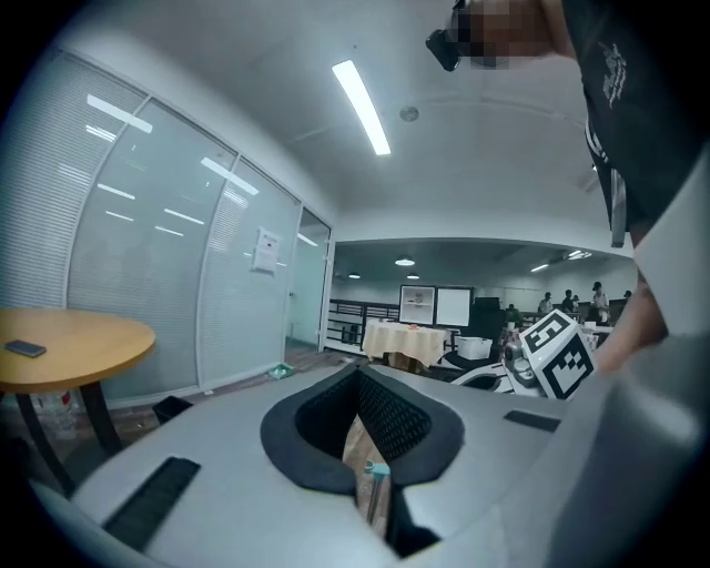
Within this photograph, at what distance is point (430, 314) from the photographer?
1801 millimetres

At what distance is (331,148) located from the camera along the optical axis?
2169mm

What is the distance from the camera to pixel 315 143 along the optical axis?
2.066m

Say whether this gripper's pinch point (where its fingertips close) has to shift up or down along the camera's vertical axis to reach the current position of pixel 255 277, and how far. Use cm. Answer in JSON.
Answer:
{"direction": "up", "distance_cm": 11.5}

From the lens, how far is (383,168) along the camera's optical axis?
8.193 ft

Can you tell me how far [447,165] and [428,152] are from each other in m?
0.397

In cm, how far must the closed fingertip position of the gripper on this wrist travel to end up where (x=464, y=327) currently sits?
188.2

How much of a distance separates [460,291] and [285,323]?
84.99 inches

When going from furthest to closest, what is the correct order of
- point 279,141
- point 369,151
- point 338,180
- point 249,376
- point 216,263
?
point 338,180 > point 369,151 > point 279,141 > point 249,376 > point 216,263

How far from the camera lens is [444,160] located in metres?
2.070

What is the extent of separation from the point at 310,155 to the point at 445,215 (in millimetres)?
2399

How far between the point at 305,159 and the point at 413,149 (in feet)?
5.377

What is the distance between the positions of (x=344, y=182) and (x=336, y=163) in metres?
0.480

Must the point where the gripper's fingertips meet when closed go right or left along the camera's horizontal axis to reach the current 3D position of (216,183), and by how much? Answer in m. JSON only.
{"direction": "left", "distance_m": 1.279}

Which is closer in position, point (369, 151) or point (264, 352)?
point (264, 352)

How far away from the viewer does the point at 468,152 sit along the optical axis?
5.870 feet

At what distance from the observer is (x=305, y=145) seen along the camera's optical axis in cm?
208.1

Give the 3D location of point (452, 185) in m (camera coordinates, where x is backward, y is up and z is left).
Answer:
(-2.405, 1.669, -1.642)

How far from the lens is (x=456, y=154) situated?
6.240 ft

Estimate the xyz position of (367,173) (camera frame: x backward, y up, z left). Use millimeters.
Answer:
(-2680, 1959, -216)

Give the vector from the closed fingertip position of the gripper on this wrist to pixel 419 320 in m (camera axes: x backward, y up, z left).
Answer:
(-1.748, -0.371, -0.737)

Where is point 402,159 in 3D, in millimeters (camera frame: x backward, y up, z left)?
(-2254, 1966, -734)

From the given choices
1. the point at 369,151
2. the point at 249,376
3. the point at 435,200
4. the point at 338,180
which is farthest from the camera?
the point at 338,180

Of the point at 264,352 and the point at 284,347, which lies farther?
the point at 284,347

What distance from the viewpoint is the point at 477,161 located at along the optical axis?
6.188 feet

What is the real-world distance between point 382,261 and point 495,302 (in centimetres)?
312.1
